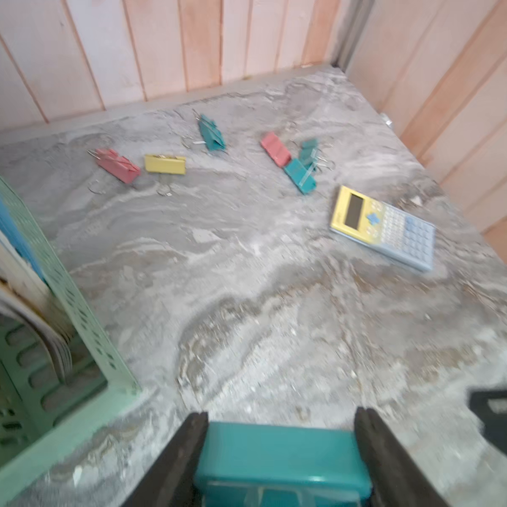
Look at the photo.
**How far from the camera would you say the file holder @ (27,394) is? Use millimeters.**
259

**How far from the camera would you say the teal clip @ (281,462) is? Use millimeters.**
66

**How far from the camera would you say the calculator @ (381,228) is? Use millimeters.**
422

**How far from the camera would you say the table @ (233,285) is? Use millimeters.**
350

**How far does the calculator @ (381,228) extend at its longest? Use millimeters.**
165

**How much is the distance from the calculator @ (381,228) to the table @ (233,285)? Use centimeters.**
23.3

